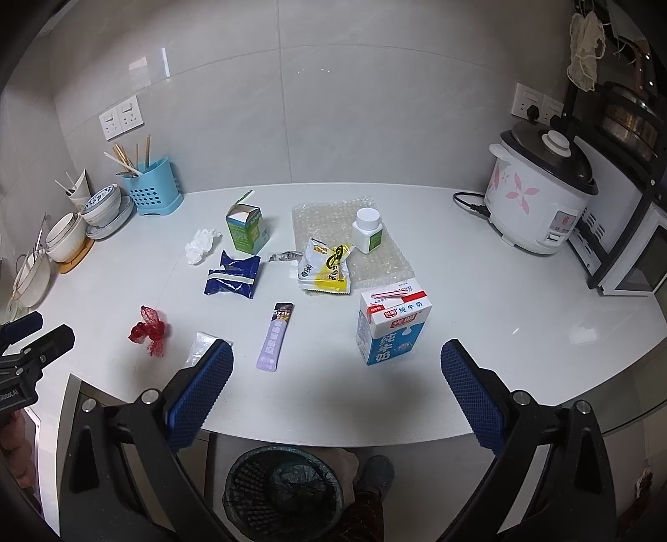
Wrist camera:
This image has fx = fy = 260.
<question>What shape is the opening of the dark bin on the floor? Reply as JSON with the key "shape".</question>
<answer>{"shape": "round"}</answer>
<question>Which object lies further away from the lens, point (482,391) or the green carton @ (246,229)?</question>
<answer>green carton @ (246,229)</answer>
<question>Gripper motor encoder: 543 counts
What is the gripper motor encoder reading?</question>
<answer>The gripper motor encoder reads 543 counts.</answer>
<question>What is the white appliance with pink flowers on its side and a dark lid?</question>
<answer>It is a rice cooker.</answer>
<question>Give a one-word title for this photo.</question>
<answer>Countertop</answer>
<question>Out of point (160,324) and point (197,90), which one is the farther away?</question>
<answer>point (197,90)</answer>
<question>Is the milk carton @ (392,328) set back farther from the camera than the yellow snack wrapper @ (327,269)?</question>
<answer>nope</answer>
